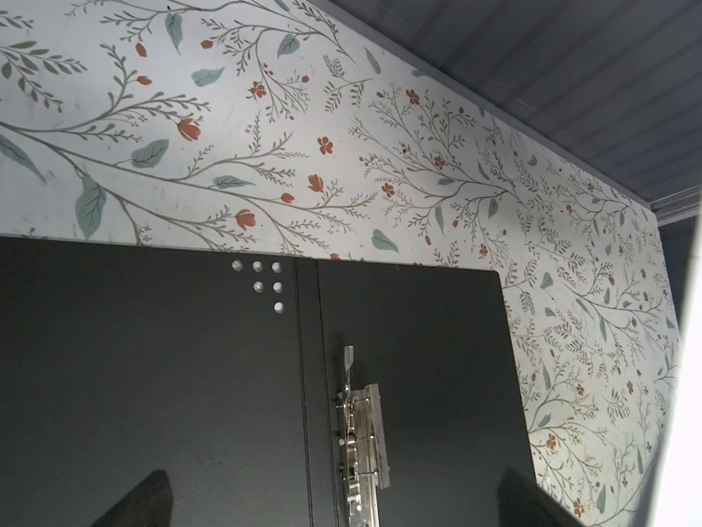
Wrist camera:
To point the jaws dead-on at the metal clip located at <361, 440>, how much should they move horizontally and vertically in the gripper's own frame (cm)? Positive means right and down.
[2.4, 12.6]
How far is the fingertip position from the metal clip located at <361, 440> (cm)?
18.0
